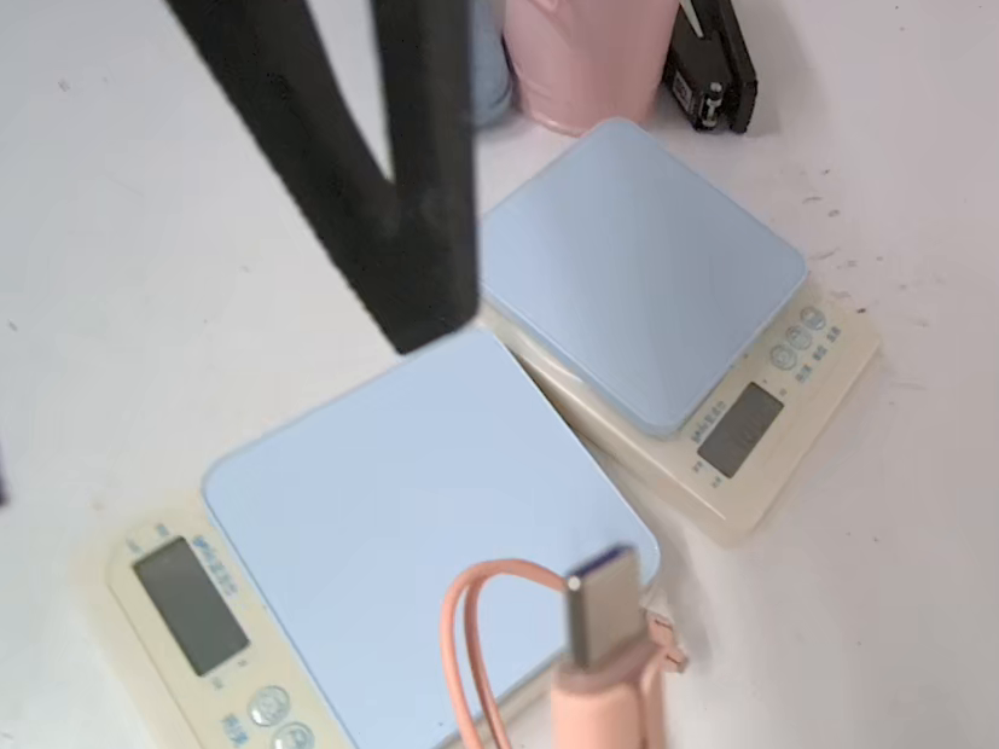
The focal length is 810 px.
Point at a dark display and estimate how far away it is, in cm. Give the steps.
Location: (178, 586)
Endpoints: (157, 550), (225, 661)
Size in the image = √((225 − 157)² + (661 − 550)²) = 130 px
Real size ≈ 4.6 cm
Distance from the camera = focal length × real size ÷ size in the image = 810 × 4.6 ÷ 130 = 28.7 cm
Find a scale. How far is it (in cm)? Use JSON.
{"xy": [266, 596], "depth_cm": 27.5}
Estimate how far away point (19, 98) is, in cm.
39.1
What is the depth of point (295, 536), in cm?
28.5
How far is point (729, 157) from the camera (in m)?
0.466
